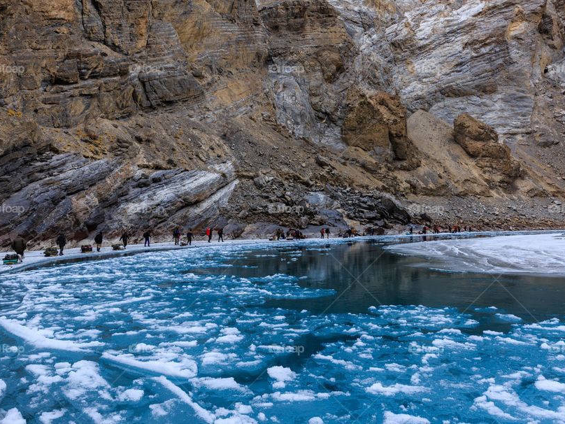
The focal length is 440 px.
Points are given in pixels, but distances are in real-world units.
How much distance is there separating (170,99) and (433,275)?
36.1 meters

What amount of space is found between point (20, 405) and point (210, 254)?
65.9 ft

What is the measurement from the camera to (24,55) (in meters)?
35.1

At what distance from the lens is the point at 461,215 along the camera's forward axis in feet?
175

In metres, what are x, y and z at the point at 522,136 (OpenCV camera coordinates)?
(34.88, -10.93, 64.68)

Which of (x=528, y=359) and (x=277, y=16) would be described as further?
(x=277, y=16)

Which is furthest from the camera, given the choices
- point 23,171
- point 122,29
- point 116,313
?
point 122,29

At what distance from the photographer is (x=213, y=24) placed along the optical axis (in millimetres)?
52357

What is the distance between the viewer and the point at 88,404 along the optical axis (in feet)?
17.7

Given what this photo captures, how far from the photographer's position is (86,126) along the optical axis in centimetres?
3549

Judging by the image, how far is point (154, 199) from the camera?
32.9 meters

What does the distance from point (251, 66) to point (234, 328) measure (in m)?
50.6

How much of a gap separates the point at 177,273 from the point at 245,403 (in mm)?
12373

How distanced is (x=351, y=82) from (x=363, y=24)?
19.7m

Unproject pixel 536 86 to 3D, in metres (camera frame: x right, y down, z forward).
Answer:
(38.28, -18.93, 67.13)

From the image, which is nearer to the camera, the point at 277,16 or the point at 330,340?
the point at 330,340

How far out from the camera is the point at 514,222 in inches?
2050

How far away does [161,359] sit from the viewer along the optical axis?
6.96 m

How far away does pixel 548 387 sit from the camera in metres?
5.81

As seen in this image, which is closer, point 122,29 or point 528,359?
point 528,359

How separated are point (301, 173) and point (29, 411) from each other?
138ft

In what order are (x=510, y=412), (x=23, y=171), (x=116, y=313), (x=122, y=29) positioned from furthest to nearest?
1. (x=122, y=29)
2. (x=23, y=171)
3. (x=116, y=313)
4. (x=510, y=412)

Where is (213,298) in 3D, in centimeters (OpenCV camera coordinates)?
(-192, 241, 1222)
